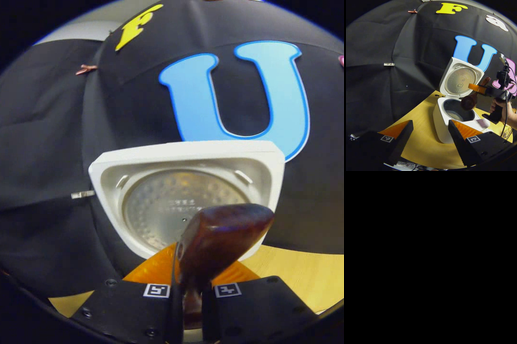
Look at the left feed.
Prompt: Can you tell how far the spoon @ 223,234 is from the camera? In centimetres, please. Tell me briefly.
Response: In this image, the depth of the spoon @ 223,234 is roughly 5.3 centimetres.

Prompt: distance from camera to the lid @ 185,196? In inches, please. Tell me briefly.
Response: The camera sees the lid @ 185,196 at a depth of 6.7 inches.

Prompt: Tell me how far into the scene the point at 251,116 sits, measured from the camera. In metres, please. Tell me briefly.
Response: The camera is separated from the point at 251,116 by 0.224 metres.

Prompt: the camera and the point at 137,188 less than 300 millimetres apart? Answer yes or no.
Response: yes

